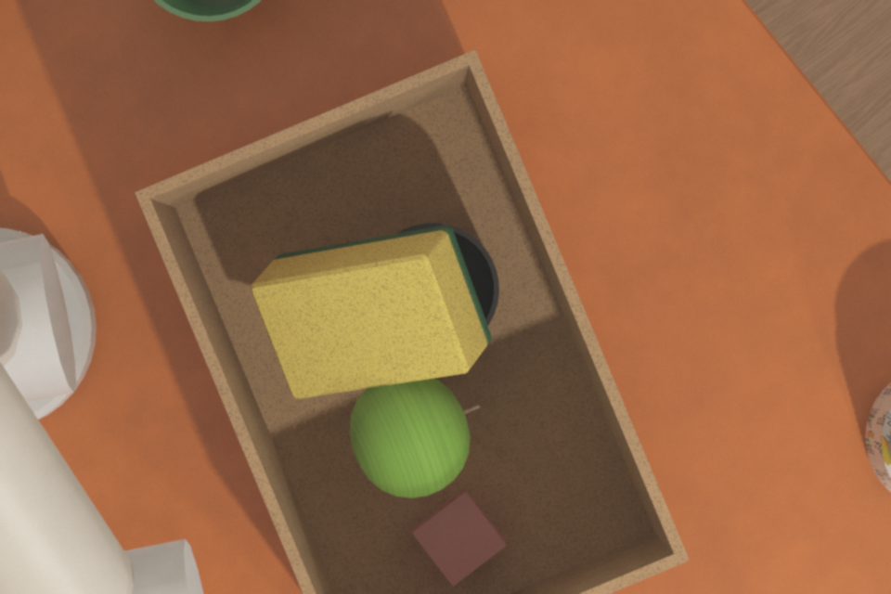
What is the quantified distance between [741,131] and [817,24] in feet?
2.74

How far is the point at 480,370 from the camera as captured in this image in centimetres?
198.7

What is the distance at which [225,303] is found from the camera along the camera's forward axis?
6.519ft

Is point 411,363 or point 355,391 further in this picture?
point 355,391

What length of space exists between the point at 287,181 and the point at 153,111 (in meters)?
0.09

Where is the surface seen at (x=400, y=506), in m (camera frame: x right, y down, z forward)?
(-0.027, 0.124, 1.987)

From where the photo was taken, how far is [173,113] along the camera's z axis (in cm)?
199.0

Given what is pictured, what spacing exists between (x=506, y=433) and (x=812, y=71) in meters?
0.90

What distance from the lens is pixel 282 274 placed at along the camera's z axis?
1.87 meters

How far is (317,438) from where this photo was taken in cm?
198.7

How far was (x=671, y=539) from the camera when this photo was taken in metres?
1.82

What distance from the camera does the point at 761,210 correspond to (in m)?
1.99

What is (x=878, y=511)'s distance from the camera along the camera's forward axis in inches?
78.34

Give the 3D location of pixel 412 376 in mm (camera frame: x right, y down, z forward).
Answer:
(-18, 44, 1863)

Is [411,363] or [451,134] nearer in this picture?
[411,363]

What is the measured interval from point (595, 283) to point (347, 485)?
7.45 inches

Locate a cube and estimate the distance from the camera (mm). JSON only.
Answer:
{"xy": [458, 536], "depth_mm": 1948}

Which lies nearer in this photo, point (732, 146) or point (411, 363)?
point (411, 363)
